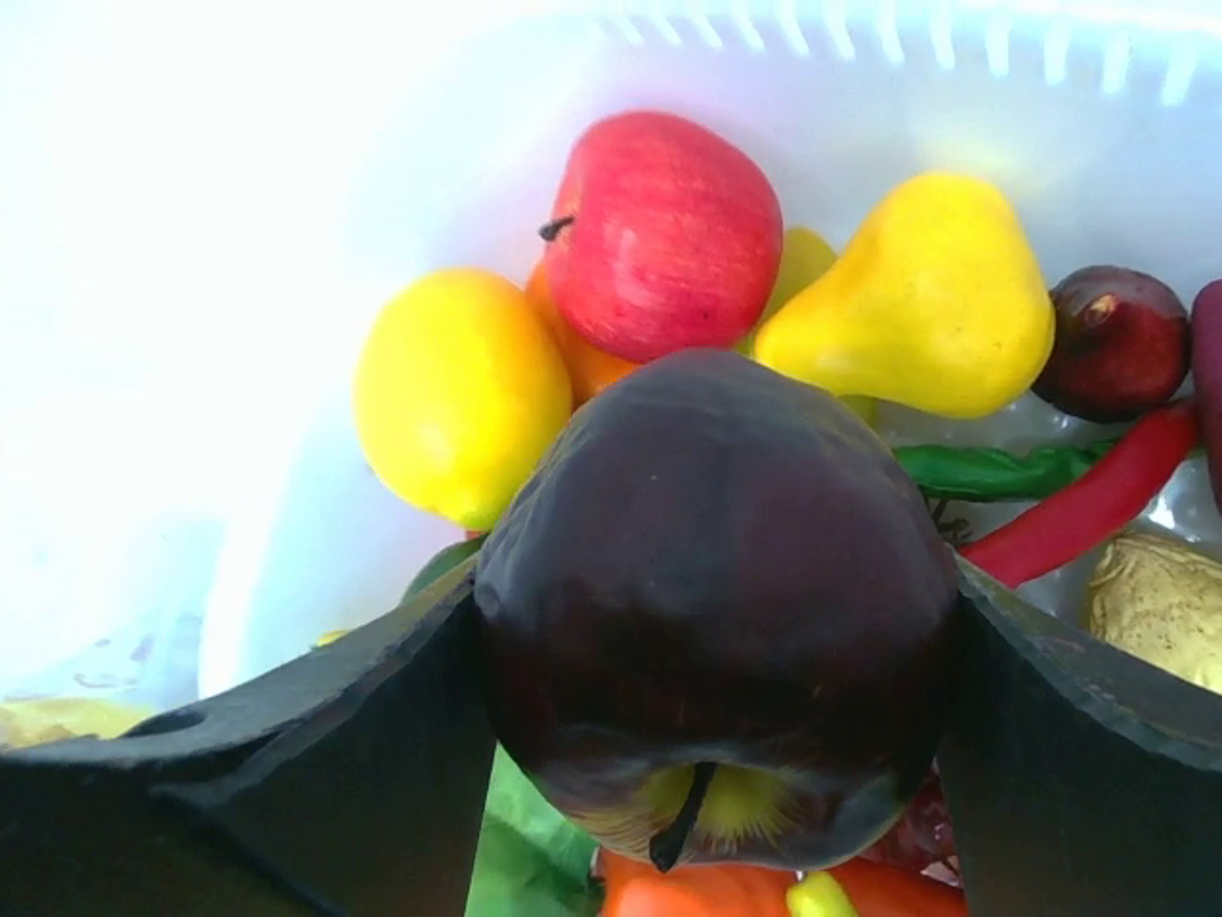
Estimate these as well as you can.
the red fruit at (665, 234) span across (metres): 0.071
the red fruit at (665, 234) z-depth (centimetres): 24.5
